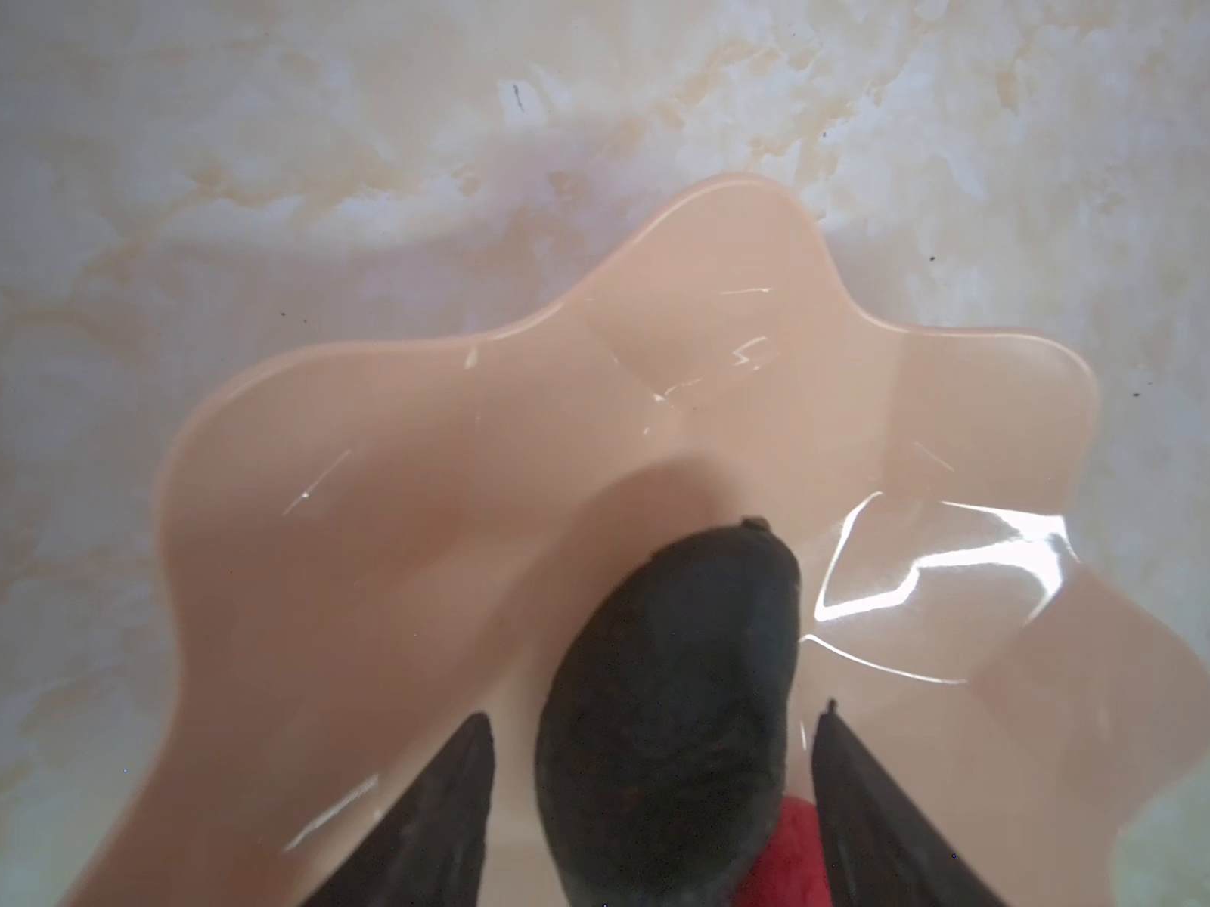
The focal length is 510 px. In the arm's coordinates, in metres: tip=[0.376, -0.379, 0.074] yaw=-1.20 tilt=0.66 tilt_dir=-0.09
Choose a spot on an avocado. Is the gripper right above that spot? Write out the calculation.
Avocado: at (661, 732)
Where the gripper would land: (636, 731)
Offset right in the picture ≈ 0.004 m
Offset up in the picture ≈ 0.000 m
Picture right, in the arm's axes = (cos(yaw), sin(yaw)) = (cos(-1.20), sin(-1.20)) = (0.362, -0.932)
Picture up, in the arm's axes = (-sin(yaw), cos(yaw)) = (0.932, 0.362)
Move = offset right * picture right + offset up * picture up = 0.004 * (0.362, -0.932) + 0.000 * (0.932, 0.362) = (0.001, -0.004) m
Goal = tip + move = (0.376, -0.379) + (0.001, -0.004) = (0.377, -0.383) m
Length of the move = sqrt(0.001^2 + (-0.004)^2) = 0.004 m
Lined up (within 0.02 m)? 0.004 < 0.02, so yes
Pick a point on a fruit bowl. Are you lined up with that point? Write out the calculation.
Fruit bowl: at (408, 502)
Where the gripper would land: (636, 731)
Offset right in the picture ≈ -0.044 m
Offset up in the picture ≈ 0.043 m
Picture right, in the arm's axes = (cos(yaw), sin(yaw)) = (cos(-1.20), sin(-1.20)) = (0.362, -0.932)
Picture up, in the arm's axes = (-sin(yaw), cos(yaw)) = (0.932, 0.362)
Move = offset right * picture right + offset up * picture up = -0.044 * (0.362, -0.932) + 0.043 * (0.932, 0.362) = (0.024, 0.057) m
Goal = tip + move = (0.376, -0.379) + (0.024, 0.057) = (0.400, -0.322) m
Length of the move = sqrt(0.024^2 + 0.057^2) = 0.062 m
Lined up (within 0.02 m)? 0.062 >= 0.02, so no
